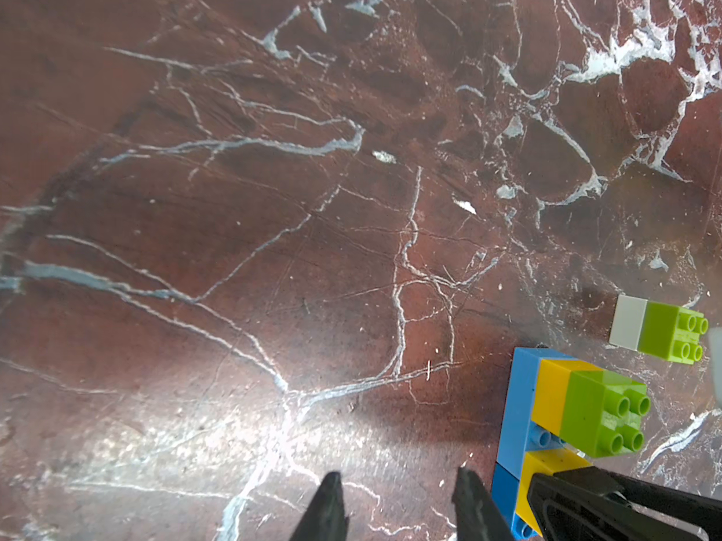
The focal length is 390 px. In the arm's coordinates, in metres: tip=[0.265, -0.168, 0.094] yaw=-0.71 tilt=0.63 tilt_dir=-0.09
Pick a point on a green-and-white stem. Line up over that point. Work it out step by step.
Green-and-white stem: at (654, 326)
Spot straight below the gripper: (300, 374)
Offset right in the picture ≈ 0.213 m
Offset up in the picture ≈ -0.003 m
Picture right, in the arm's axes = (cos(yaw), sin(yaw)) = (cos(-0.71), sin(-0.71)) = (0.758, -0.652)
Picture up, in the arm's axes = (-sin(yaw), cos(yaw)) = (0.652, 0.758)
Move = offset right × picture right + offset up × picture up = 0.213 × (0.758, -0.652) + (-0.003) × (0.652, 0.758) = (0.159, -0.141) m
Target = tip + move = (0.265, -0.168) + (0.159, -0.141) = (0.424, -0.309) m
Length of the move = √(0.159² + (-0.141)²) = 0.213 m
Lined up already (within 0.02 m)? 0.213 ≥ 0.02, so no
